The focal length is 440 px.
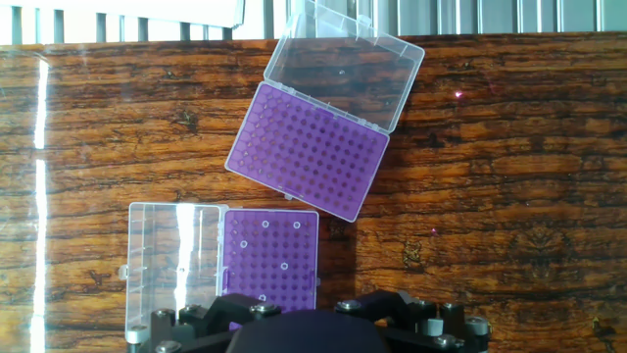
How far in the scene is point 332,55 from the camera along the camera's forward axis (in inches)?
16.63

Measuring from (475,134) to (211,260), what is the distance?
280 millimetres

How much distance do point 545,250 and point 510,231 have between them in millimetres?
37

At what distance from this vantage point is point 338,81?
1.386 ft

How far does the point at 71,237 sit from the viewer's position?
41.8 cm

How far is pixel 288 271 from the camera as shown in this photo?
1.239 ft

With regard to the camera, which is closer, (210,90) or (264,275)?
(264,275)

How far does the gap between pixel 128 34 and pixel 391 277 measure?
0.340m

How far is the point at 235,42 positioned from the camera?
0.423 meters

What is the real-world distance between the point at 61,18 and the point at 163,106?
0.127 meters

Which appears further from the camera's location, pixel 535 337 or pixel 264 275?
pixel 535 337

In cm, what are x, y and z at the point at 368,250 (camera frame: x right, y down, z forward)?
(5.0, 7.5, 42.3)

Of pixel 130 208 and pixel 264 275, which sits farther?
pixel 130 208

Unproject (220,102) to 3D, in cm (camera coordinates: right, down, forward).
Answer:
(-9.1, -6.7, 42.2)

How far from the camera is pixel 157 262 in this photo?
0.419 meters

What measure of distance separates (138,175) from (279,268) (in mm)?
164

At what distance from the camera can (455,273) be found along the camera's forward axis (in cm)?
42.5

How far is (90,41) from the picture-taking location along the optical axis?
42.0 centimetres

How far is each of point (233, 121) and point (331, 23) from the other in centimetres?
13.2

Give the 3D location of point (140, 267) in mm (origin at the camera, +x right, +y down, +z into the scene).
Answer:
(-165, 89, 416)

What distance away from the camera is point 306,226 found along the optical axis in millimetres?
378
